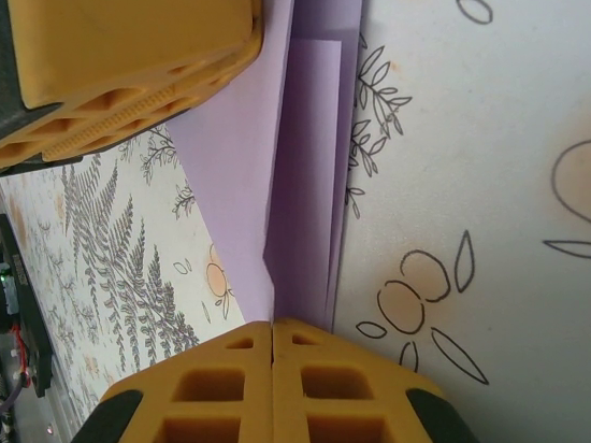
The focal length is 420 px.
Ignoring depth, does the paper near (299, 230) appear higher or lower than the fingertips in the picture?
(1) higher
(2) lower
(1) higher
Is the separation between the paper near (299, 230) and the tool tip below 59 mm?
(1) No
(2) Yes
(2) Yes
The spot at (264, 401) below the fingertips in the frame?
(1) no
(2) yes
(2) yes
